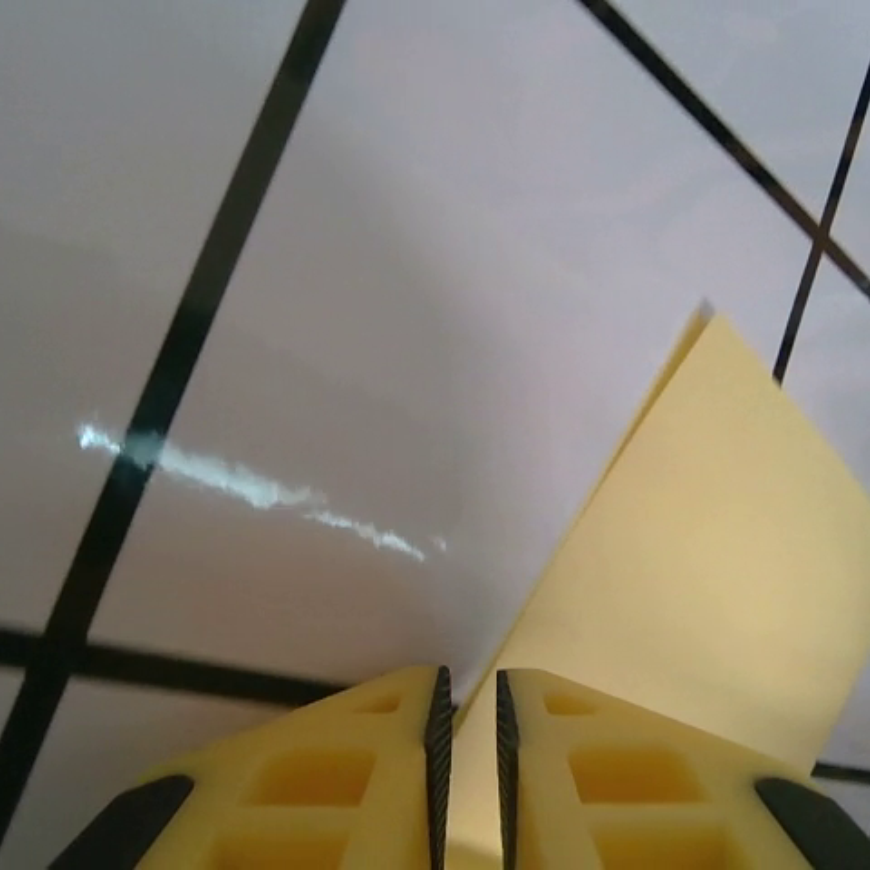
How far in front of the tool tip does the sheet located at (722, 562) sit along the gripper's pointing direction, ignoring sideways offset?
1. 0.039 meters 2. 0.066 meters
1
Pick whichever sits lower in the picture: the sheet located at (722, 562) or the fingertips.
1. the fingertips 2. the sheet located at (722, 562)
1
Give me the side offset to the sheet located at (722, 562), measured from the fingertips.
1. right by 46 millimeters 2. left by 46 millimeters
1
